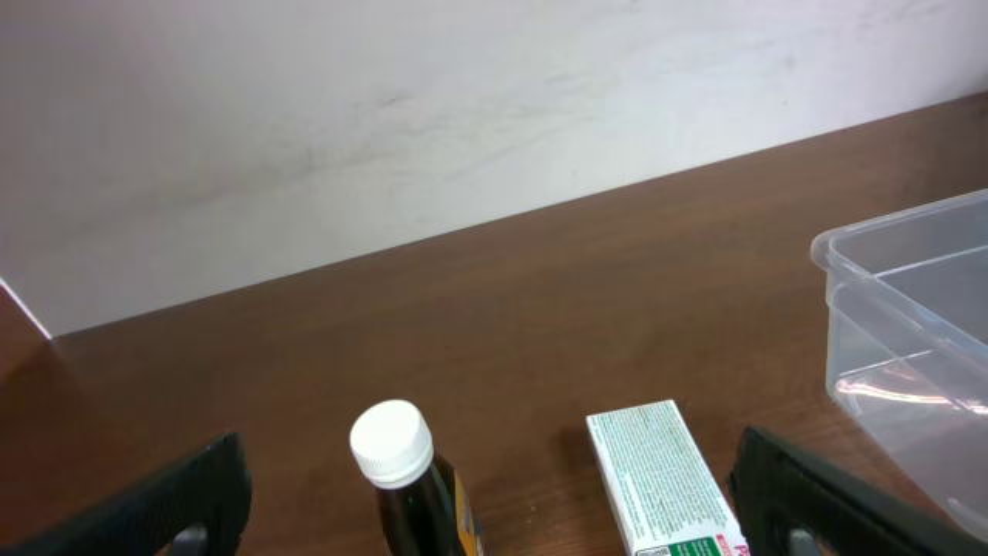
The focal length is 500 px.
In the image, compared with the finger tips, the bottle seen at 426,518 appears lower.
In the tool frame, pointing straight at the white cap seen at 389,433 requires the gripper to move down.
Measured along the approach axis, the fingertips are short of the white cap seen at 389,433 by 6.2 centimeters.
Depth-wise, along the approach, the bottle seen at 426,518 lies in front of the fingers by 5.7 centimeters.
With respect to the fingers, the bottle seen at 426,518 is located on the left.
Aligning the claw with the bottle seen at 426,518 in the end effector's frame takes 2.5 centimeters to the left and 9.0 centimeters down.
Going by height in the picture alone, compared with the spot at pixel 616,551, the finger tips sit higher.
